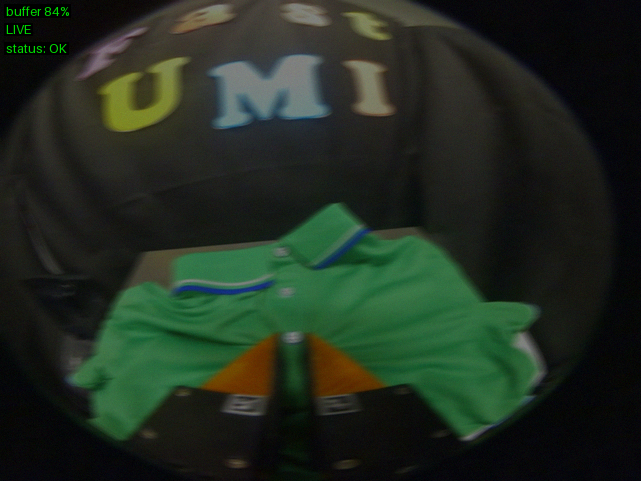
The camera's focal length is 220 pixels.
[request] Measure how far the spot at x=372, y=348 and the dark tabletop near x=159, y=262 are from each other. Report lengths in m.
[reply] It's about 0.260 metres.
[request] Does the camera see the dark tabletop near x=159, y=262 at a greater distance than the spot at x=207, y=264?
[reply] yes
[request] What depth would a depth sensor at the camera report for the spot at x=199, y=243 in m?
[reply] Depth: 0.739 metres.
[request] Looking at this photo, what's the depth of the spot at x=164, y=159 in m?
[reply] I'd say 0.536 metres.
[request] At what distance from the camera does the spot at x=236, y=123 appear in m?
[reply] I'd say 0.564 metres.
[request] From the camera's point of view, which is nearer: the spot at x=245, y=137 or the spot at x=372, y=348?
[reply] The spot at x=372, y=348, I think.
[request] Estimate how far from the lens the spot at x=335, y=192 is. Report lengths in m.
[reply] I'd say 0.809 metres.
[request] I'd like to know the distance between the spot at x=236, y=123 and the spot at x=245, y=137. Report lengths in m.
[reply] Around 0.066 metres.
